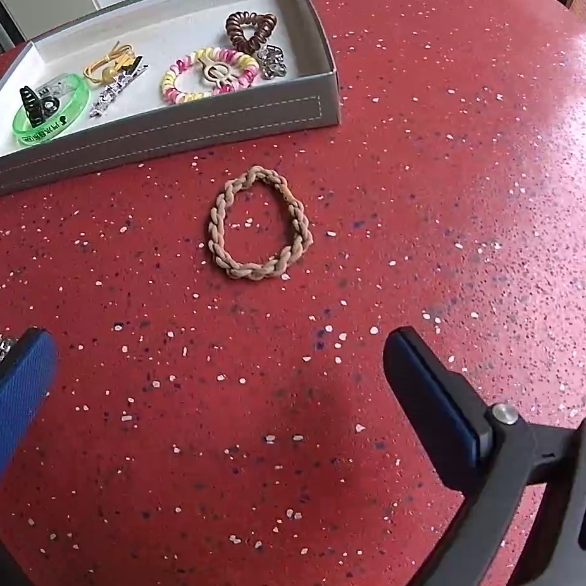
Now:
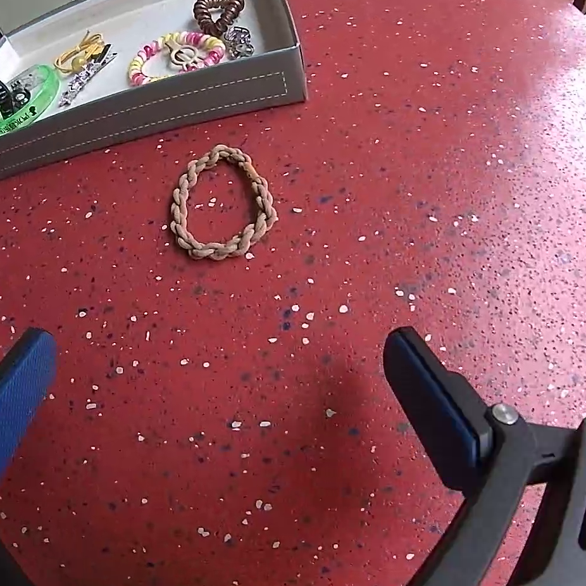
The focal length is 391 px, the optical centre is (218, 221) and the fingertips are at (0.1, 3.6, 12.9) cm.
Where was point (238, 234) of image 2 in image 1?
[275, 256]
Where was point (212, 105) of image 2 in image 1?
[248, 126]
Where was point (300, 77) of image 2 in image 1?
[335, 101]
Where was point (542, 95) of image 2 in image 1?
[563, 123]
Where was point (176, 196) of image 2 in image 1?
[213, 215]
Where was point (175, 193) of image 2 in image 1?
[212, 212]
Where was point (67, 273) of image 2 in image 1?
[102, 287]
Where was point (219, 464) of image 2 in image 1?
[252, 475]
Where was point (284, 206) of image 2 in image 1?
[319, 229]
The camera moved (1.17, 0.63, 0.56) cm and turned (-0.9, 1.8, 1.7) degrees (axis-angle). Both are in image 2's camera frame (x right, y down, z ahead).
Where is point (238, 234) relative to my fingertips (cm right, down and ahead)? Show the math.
Same point in image 1: (275, 256)
Lens distortion: small
Without the rotation = (275, 256) rotated by (0.9, -1.8, -1.7) degrees = (263, 248)
Shift in x = 263 − 238 = 25 px
Pixels from centre = 263 − 218 = 45 px
Depth = (focal length × move right − pixels from centre × move ahead) / shift = (391 × 1.17 − 45 × 0.56) / 25 = (457.47 − 25.2) / 25 = 432.27 / 25 = 17.3 cm
Right of the camera = (x − centre x) × depth / focal length = (238 − 218) × 17.3 / 391 = 0.9 cm
Down from the camera = (y − centre y) × depth / focal length = (234 − 221) × 17.3 / 391 = 0.6 cm
From the fingertips = (right, down, depth) − fingertips = (0.9, 0.6, 17.3) − (0.1, 3.6, 12.9) = (0.8, -3.0, 4.4) cm
Between the fingers? no
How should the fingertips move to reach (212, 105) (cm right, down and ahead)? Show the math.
Same point in image 1: (248, 126)
Lens distortion: small
Without the rotation = (248, 126) rotated by (0.9, -1.8, -1.7) degrees = (233, 119)
Shift in x = 233 − 212 = 21 px
Pixels from centre = 233 − 218 = 15 px
Depth = (focal length × move right − pixels from centre × move ahead) / shift = (391 × 1.17 − 15 × 0.56) / 21 = (457.47 − 8.4) / 21 = 449.07 / 21 = 21.4 cm
Right of the camera ≈ -0.3 cm
Down from the camera ≈ -6.5 cm
From the fingertips = (right, down, depth) − fingertips = (-0.3, -6.5, 21.4) − (0.1, 3.6, 12.9) = (-0.4, -10.1, 8.5) cm
Between the fingers? no
